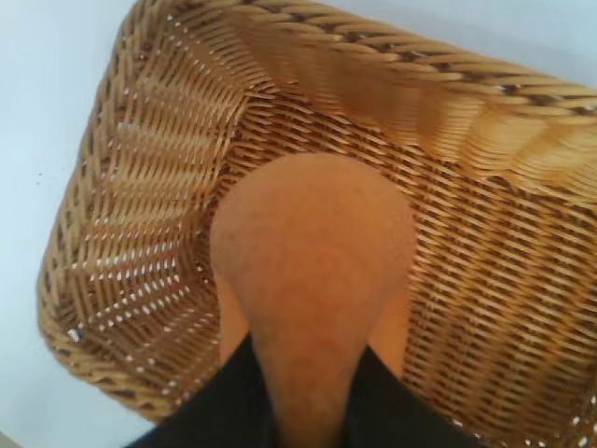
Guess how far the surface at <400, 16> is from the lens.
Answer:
Somewhere near 25.4 cm.
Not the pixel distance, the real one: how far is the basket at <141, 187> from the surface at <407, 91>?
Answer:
Approximately 13.9 cm.
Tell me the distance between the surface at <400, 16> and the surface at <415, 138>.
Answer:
Roughly 7.2 cm.
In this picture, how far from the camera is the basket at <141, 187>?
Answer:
That's 23.7 cm.
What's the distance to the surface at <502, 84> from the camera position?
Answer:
Close to 16.8 cm.
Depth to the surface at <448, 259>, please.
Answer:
It's 24.5 cm away.
